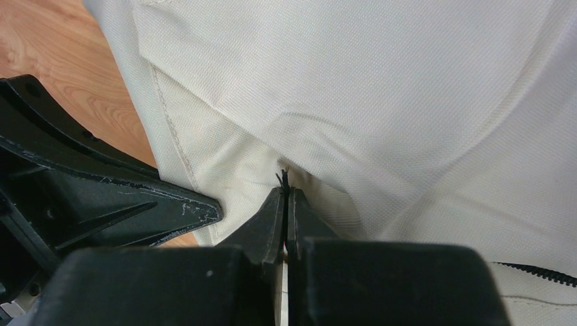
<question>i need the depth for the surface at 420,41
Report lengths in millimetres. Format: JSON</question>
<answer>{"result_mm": 107}</answer>
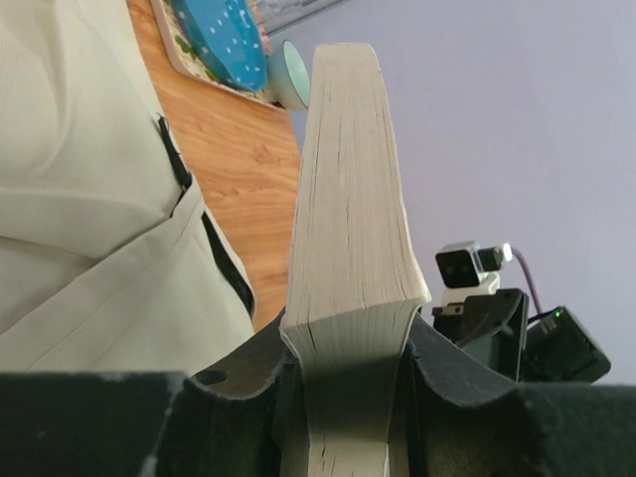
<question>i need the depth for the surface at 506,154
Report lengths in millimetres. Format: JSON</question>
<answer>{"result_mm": 702}</answer>
